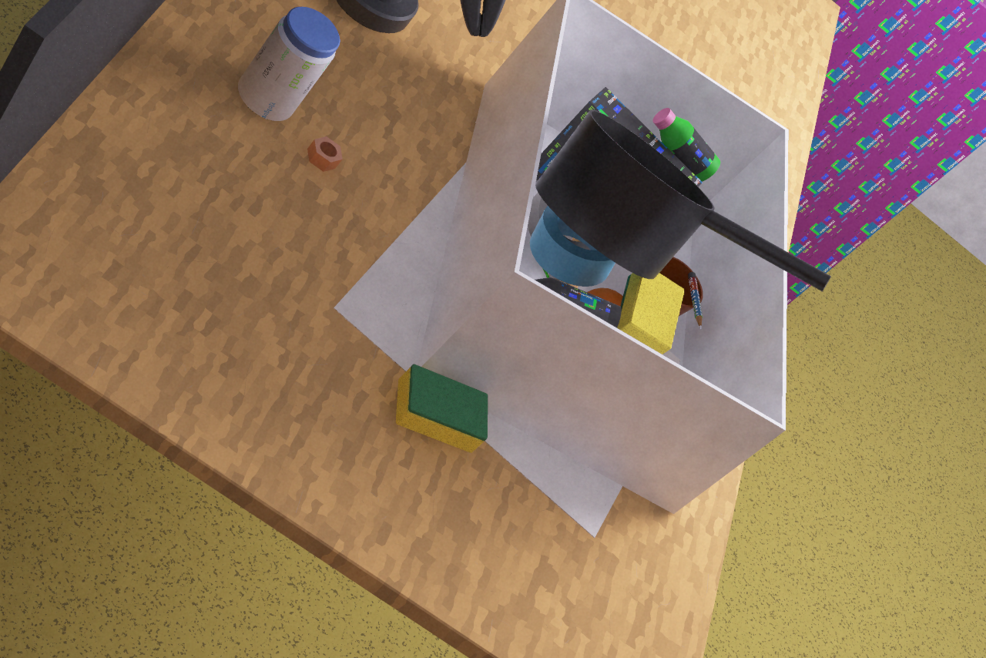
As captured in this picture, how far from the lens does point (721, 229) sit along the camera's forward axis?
1.935 meters

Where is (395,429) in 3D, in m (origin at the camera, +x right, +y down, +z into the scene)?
(-0.115, 0.119, 1.850)

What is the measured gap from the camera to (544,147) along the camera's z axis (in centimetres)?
233.1

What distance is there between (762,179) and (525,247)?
15.31 inches

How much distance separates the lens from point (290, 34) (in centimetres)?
193.2

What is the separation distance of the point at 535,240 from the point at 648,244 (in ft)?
0.659

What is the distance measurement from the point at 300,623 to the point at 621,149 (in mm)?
1266

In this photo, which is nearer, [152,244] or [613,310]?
[152,244]

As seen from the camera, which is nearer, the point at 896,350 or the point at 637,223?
the point at 637,223

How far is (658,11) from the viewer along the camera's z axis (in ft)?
9.065

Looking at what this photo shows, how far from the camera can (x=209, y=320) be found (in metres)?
1.783

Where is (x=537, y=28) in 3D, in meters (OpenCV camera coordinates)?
(0.063, -0.429, 2.233)

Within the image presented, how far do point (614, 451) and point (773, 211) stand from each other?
47.2 centimetres

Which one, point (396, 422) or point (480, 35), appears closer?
point (396, 422)

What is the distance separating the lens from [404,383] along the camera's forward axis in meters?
1.872

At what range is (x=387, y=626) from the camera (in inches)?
113.33

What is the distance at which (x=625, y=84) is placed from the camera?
7.539 ft
